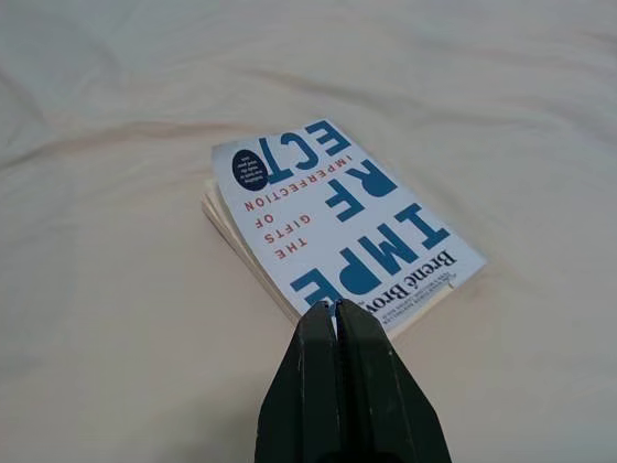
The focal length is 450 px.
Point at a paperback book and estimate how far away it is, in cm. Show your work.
Position in the image: (339, 226)
Opposite edges: (229, 143), (420, 316)
Apparent span = √((420 - 229)² + (316 - 143)²) = 258 px
Real span ≈ 19.5 cm
Depth = focal length · real span / apparent span = 450 · 19.5 / 258 = 34.0 cm
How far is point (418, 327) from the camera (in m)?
0.322
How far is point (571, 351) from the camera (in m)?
0.304
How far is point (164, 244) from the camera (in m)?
0.391
